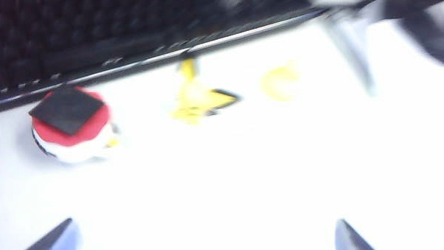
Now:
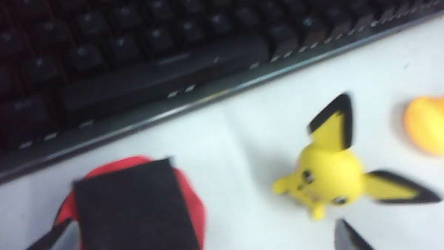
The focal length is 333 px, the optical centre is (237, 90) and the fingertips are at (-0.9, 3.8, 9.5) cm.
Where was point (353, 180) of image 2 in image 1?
[199, 93]
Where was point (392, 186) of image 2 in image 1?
[224, 97]
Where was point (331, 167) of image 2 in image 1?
[188, 89]
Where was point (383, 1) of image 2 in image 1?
[249, 12]
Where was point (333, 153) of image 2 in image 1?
[189, 82]
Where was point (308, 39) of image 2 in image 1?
[191, 34]
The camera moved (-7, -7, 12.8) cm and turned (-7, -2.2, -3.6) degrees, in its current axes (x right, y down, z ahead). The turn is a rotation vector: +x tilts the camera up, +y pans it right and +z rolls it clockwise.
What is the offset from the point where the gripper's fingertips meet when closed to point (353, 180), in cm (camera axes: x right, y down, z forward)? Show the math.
Same point in image 1: (199, 93)
Lens distortion: small
Corrected for the turn = (199, 93) rotated by (7, 2.2, 3.6) degrees = (213, 50)
Parallax in x = 213 - 353 = -140 px
Pixels from centre = 213 - 237 = -24 px
Depth = (focal length * move right - pixels from centre * move ahead) / parallax = (333 * (-7) - (-24) * 12.8) / (-140) = (-2331 - (-307.2)) / (-140) = -2023.8 / (-140) = 14.5 cm
Right of the camera = (x - centre x) * depth / focal length = (353 - 237) * 14.5 / 333 = 5.1 cm
Down from the camera = (y - centre y) * depth / focal length = (180 - 90) * 14.5 / 333 = 3.9 cm
From the fingertips = (right, down, depth) - fingertips = (5.1, 3.9, 14.5) - (-0.9, 3.8, 9.5) = (6.0, 0.1, 5.0) cm
Is that point where the fingertips would close? no
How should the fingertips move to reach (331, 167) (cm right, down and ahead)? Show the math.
Same point in image 1: (188, 89)
Lens distortion: small
Corrected for the turn = (188, 89) rotated by (7, 2.2, 3.6) degrees = (202, 46)
Parallax in x = 202 - 331 = -129 px
Pixels from centre = 202 - 237 = -35 px
Depth = (focal length * move right - pixels from centre * move ahead) / parallax = (333 * (-7) - (-35) * 12.8) / (-129) = (-2331 - (-448)) / (-129) = -1883 / (-129) = 14.6 cm
Right of the camera = (x - centre x) * depth / focal length = (331 - 237) * 14.6 / 333 = 4.1 cm
Down from the camera = (y - centre y) * depth / focal length = (167 - 90) * 14.6 / 333 = 3.4 cm
From the fingertips = (right, down, depth) - fingertips = (4.1, 3.4, 14.6) - (-0.9, 3.8, 9.5) = (5.0, -0.4, 5.1) cm
Is that point where the fingertips would close? no
